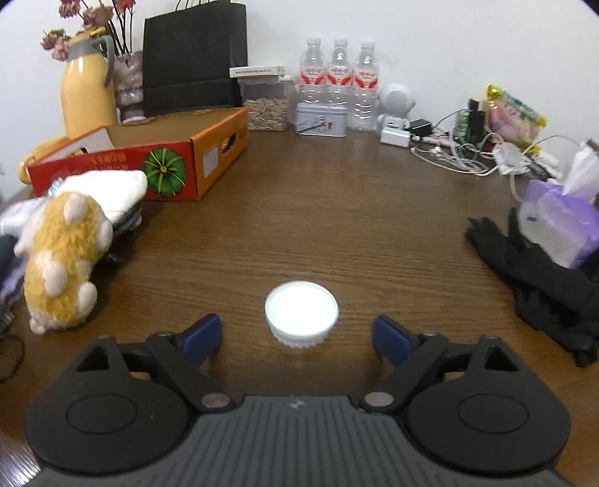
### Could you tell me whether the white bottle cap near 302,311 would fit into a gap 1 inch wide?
No.

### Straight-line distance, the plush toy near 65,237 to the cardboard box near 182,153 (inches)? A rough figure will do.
6 inches.

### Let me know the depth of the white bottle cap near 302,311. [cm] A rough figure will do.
15 centimetres.

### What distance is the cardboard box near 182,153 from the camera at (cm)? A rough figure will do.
25 centimetres.

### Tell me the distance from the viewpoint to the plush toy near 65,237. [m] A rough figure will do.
0.14 metres.

